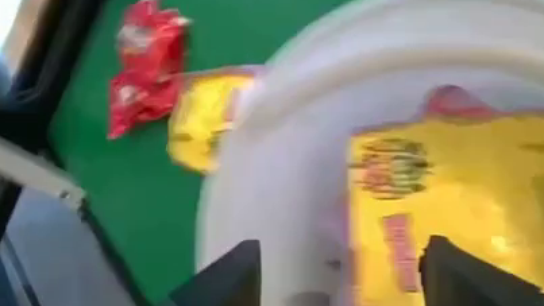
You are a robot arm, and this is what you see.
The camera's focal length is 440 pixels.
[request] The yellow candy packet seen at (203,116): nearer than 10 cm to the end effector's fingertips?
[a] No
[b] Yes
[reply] a
